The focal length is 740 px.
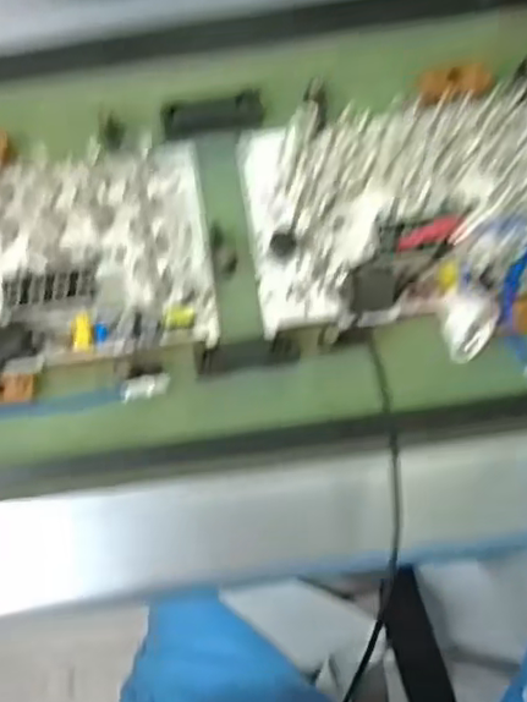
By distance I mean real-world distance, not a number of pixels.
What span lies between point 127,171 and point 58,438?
0.125 metres

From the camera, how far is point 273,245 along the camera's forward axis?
0.346m

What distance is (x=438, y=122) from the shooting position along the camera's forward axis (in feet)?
1.161

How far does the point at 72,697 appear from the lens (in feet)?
3.155

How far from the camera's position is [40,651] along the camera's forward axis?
970 mm

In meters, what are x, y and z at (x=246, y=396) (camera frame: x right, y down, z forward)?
(-0.008, 0.021, 0.330)

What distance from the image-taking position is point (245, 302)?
0.341 meters

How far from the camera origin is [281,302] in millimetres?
342

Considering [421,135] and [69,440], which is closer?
[69,440]

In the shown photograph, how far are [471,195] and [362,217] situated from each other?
0.166 ft

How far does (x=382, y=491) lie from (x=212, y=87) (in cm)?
22.3

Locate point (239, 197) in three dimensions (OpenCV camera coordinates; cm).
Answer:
(-1.2, -6.8, 35.3)

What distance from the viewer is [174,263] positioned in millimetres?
345

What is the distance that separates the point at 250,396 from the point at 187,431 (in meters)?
0.032

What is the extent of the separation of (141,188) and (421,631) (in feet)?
0.872

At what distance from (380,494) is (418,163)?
174 millimetres

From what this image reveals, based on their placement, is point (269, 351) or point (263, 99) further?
point (263, 99)

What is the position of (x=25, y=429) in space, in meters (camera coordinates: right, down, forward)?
(-0.101, 0.033, 0.305)

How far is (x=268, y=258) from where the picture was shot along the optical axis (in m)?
0.346

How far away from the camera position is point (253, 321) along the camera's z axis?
0.339 meters

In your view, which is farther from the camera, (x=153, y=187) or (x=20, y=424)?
(x=153, y=187)
